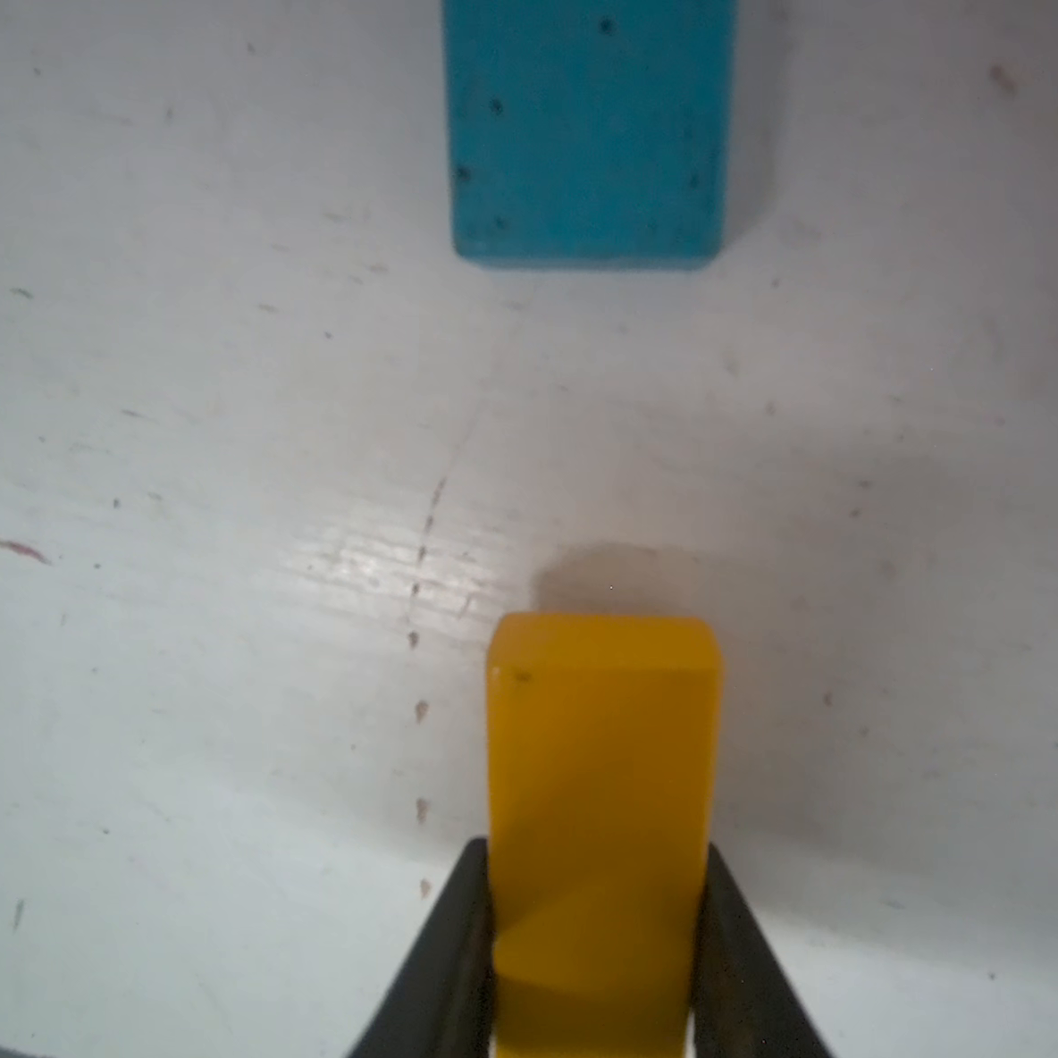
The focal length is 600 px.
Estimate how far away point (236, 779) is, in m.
0.10
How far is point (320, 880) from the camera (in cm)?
11.0
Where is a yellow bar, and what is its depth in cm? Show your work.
Position in the image: (603, 690)
Opposite edges: (490, 843), (707, 843)
Apparent size = 707 - 490 = 217 px
True size: about 2.8 cm
Distance = focal length * true size / apparent size = 600 * 2.8 / 217 = 7.7 cm
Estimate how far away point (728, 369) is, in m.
0.08
